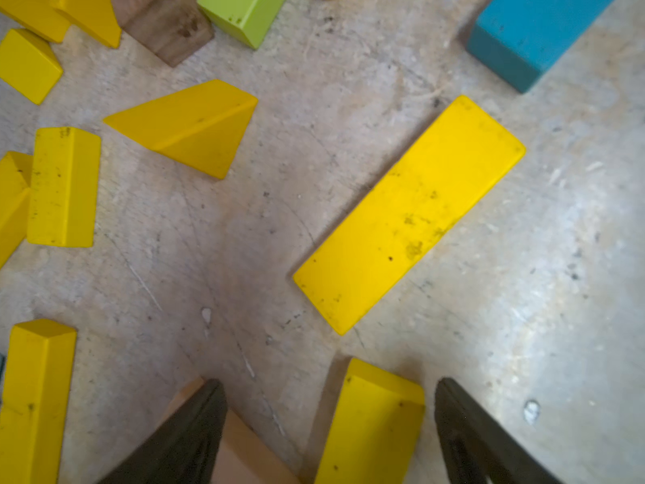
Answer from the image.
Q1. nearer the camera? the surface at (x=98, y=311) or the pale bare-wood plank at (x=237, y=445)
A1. Closer: the pale bare-wood plank at (x=237, y=445)

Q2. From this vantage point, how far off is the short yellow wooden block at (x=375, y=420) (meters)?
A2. Roughly 0.10 meters from the viewpoint.

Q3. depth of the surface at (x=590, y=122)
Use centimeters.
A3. Looks like 9 centimeters.

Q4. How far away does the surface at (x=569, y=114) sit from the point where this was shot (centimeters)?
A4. Its depth is about 10 centimeters.

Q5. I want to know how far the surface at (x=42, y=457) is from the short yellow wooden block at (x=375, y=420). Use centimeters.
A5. About 19 centimeters, straight-line.

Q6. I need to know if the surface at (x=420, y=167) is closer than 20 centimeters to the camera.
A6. Yes.

